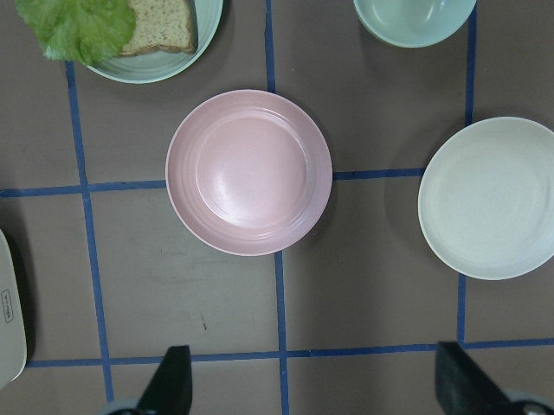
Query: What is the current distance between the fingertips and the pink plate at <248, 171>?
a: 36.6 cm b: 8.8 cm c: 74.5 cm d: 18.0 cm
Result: a
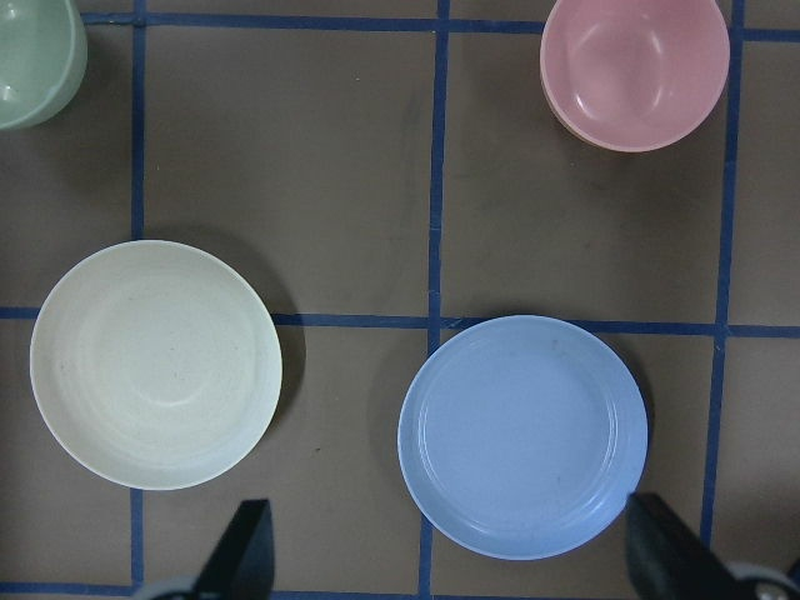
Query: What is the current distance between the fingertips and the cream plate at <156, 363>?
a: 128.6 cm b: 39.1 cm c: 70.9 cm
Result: b
